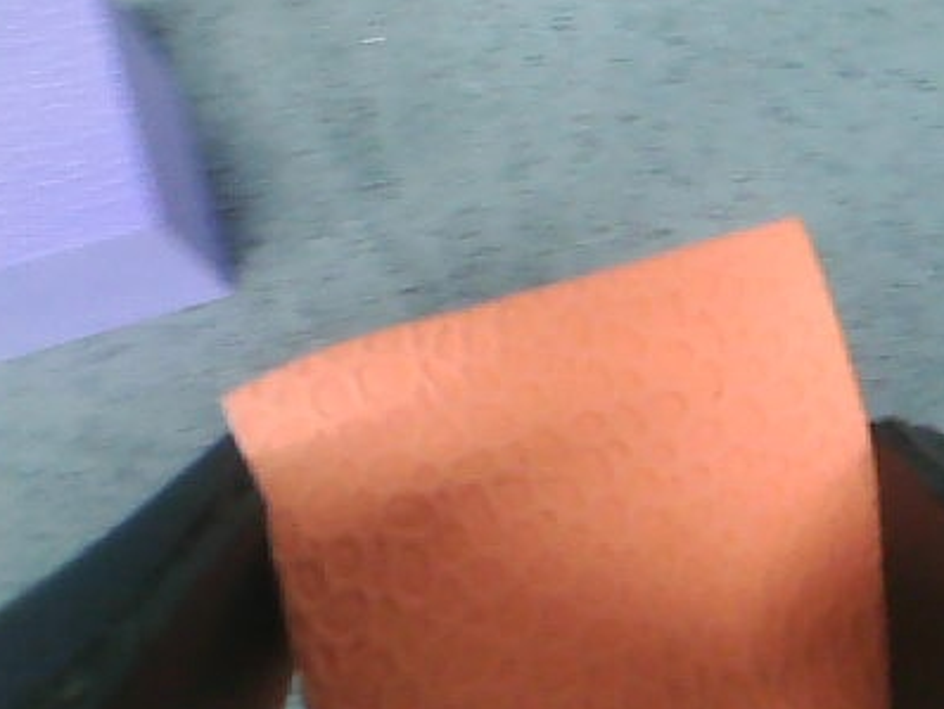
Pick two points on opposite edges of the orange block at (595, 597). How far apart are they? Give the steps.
True size ≈ 5.4 cm
Edge pixels: (302, 670), (875, 528)
Size in pixels = √((875 - 302)² + (670 - 528)²) = 590 px
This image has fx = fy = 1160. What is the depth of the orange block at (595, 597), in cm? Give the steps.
Depth = focal length · true size / size in pixels = 1160 · 5.4 / 590 = 10.6 cm
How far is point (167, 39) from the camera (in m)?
0.30
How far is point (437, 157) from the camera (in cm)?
29.7
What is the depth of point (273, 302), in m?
0.28
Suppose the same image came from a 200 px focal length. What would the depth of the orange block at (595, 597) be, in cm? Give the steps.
Depth = focal length · true size / size in pixels = 200 · 5.4 / 590 = 1.8 cm
